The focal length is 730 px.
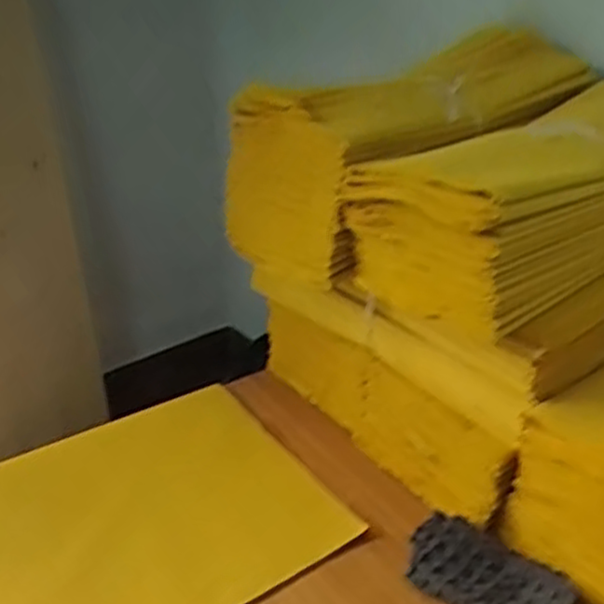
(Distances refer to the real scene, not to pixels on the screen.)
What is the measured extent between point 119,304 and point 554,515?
3.185 ft

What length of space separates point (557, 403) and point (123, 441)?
0.353m

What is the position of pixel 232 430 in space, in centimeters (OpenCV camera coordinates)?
(-6.1, 11.2, 63.8)

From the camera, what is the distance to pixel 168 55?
3.549 feet

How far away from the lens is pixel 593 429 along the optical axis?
46.6 centimetres

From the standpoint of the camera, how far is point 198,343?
1361 mm

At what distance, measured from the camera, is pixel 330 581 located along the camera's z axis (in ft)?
1.661

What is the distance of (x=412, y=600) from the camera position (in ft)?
1.613

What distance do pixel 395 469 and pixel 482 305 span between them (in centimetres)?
19.1

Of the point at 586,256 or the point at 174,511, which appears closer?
the point at 586,256

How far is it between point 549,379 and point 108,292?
97.4cm

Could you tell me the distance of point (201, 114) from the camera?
3.921 feet

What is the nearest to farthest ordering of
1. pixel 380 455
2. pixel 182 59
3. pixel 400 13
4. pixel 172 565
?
pixel 172 565, pixel 380 455, pixel 400 13, pixel 182 59

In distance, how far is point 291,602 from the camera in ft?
1.626

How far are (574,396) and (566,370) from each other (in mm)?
18

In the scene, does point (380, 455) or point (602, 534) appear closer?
point (602, 534)

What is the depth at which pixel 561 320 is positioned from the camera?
47.4cm

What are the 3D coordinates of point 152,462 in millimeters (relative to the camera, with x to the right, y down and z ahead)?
(-122, 131, 595)

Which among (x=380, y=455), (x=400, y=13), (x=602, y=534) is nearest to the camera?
(x=602, y=534)

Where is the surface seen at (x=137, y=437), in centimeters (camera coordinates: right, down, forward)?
(-14.1, 11.6, 62.6)

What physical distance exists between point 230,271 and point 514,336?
3.016 ft

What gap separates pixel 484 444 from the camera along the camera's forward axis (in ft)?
1.716
